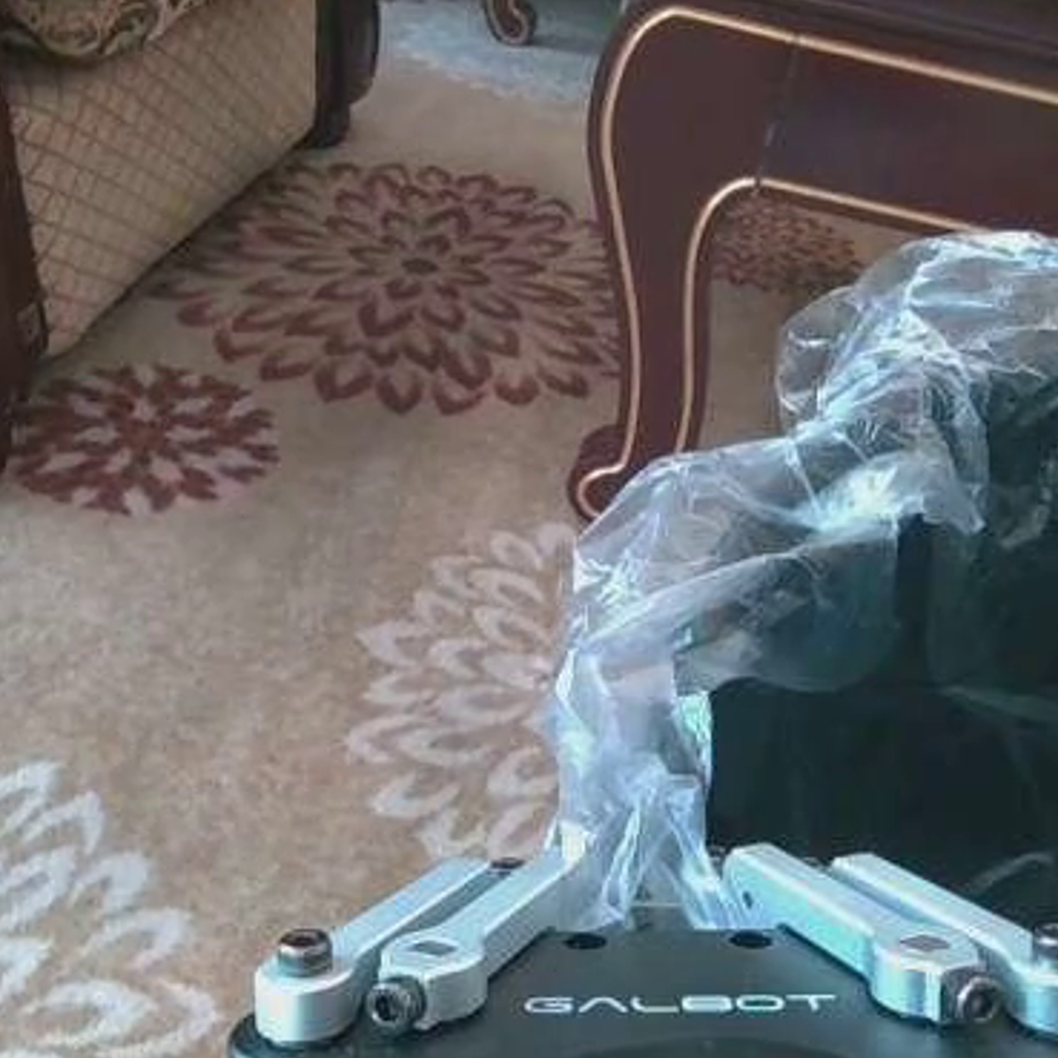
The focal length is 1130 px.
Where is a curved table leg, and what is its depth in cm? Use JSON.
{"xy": [658, 187], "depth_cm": 76.1}
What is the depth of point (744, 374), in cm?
117.2
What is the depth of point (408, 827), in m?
0.688
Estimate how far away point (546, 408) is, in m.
1.068
